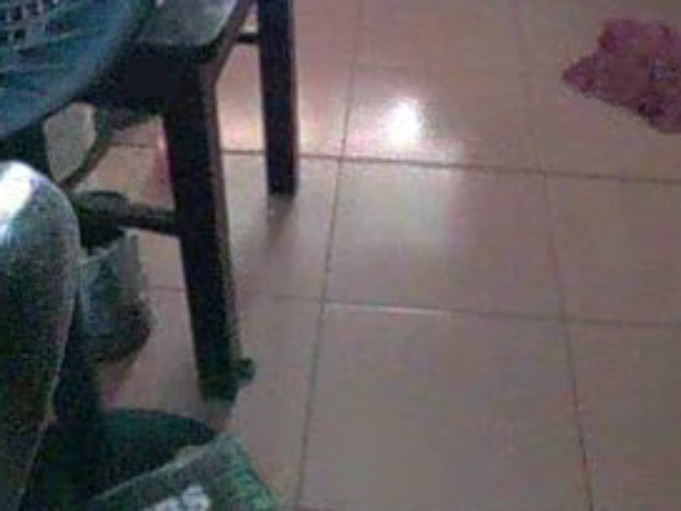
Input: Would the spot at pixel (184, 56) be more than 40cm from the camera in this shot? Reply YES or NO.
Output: YES
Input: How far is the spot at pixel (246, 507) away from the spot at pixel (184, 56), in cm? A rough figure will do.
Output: 34cm
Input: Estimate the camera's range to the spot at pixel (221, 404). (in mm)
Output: 1001mm
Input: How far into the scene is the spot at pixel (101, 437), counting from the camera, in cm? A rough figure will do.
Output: 78cm
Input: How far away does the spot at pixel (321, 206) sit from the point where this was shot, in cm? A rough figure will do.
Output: 122cm
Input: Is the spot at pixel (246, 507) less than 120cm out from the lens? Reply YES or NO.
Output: YES
